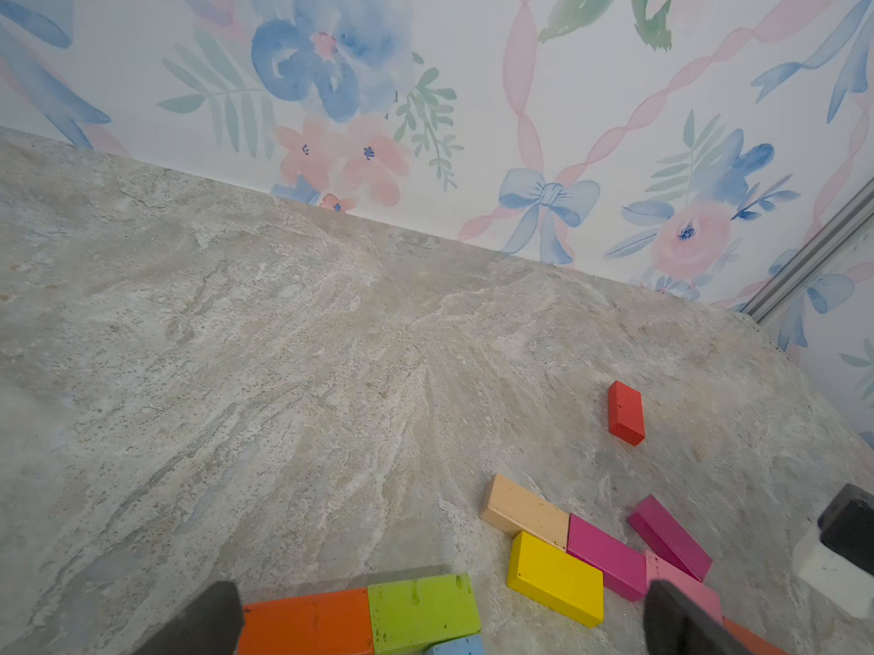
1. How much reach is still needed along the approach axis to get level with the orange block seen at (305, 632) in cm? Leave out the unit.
6.0
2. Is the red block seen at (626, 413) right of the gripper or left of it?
right
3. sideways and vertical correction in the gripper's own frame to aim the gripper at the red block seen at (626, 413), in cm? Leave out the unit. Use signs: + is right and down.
17.0, 13.8
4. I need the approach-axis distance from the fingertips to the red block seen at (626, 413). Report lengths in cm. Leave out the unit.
27.0
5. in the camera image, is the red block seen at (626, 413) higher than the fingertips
yes
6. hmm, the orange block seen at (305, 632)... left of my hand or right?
left
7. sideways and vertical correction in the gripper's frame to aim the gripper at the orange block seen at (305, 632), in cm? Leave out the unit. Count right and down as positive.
-6.4, 10.9
